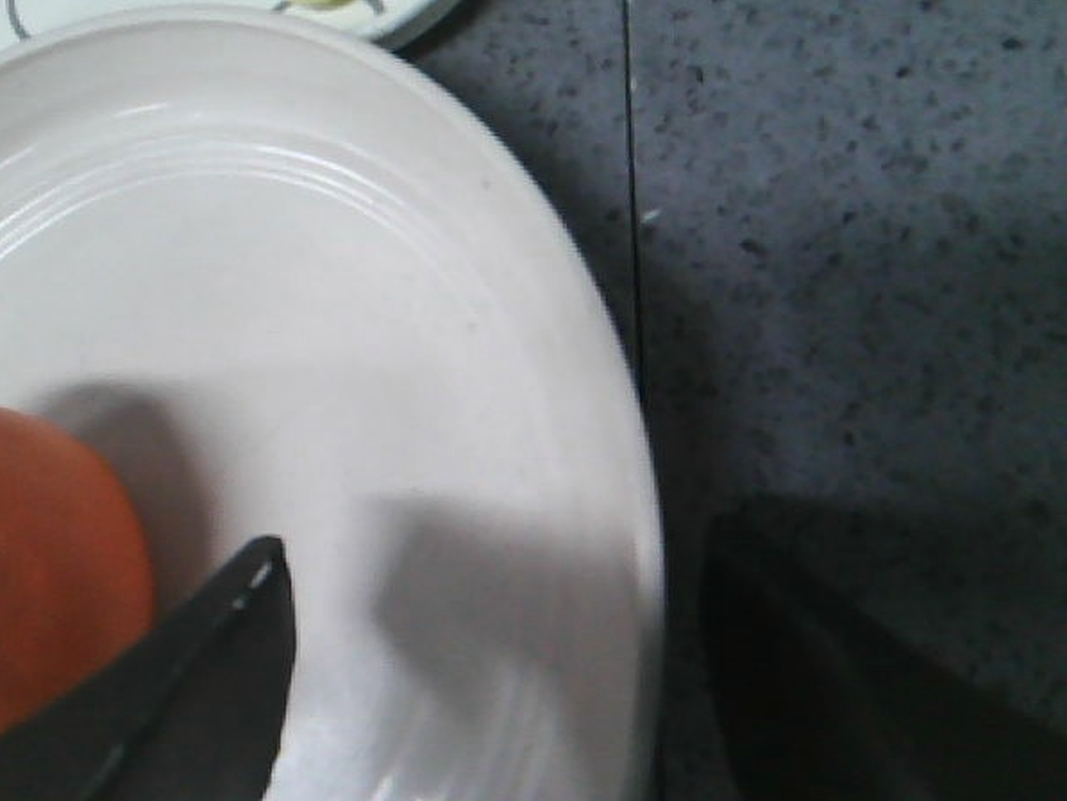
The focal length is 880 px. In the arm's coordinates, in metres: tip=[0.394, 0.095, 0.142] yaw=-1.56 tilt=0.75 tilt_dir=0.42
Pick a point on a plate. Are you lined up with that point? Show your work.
Plate: at (227, 245)
Spot straight below the gripper: (539, 596)
Gap right in the image: about -0.062 m
Gap up in the image: about 0.068 m
Image right, in the arm's axes = (cos(yaw), sin(yaw)) = (cos(-1.56), sin(-1.56)) = (0.011, -1.000)
Image up, in the arm's axes = (-sin(yaw), cos(yaw)) = (1.000, 0.011)
Move = gap right * image right + gap up * image up = -0.062 * (0.011, -1.000) + 0.068 * (1.000, 0.011) = (0.067, 0.063) m
Target = tip + move = (0.394, 0.095) + (0.067, 0.063) = (0.461, 0.158) m
Length of the move = sqrt(0.067^2 + 0.063^2) = 0.092 m
Lined up (within 0.02 m)? 0.092 >= 0.02, so no
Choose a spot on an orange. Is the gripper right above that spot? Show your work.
Orange: at (36, 560)
Spot straight below the gripper: (539, 596)
Gap right in the image: about -0.064 m
Gap up in the image: about 0.006 m
Image right, in the arm's axes = (cos(yaw), sin(yaw)) = (cos(-1.56), sin(-1.56)) = (0.011, -1.000)
Image up, in the arm's axes = (-sin(yaw), cos(yaw)) = (1.000, 0.011)
Move = gap right * image right + gap up * image up = -0.064 * (0.011, -1.000) + 0.006 * (1.000, 0.011) = (0.005, 0.064) m
Target = tip + move = (0.394, 0.095) + (0.005, 0.064) = (0.399, 0.159) m
Length of the move = sqrt(0.005^2 + 0.064^2) = 0.064 m
Lined up (within 0.02 m)? 0.064 >= 0.02, so no
